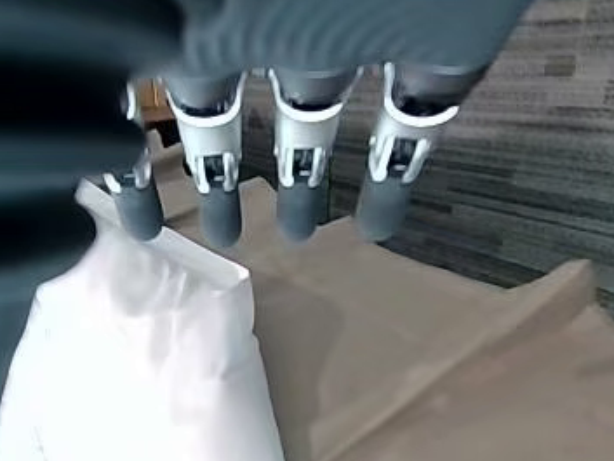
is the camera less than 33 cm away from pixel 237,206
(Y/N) Y.
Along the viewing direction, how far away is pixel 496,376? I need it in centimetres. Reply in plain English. 43.1 cm, roughly.
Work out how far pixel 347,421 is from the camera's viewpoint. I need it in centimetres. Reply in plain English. Roughly 38.4 cm.
